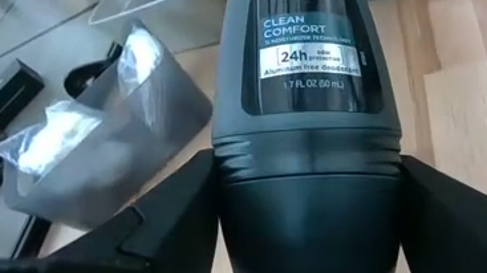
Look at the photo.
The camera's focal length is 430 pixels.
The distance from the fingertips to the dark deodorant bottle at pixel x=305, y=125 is 1 inch.
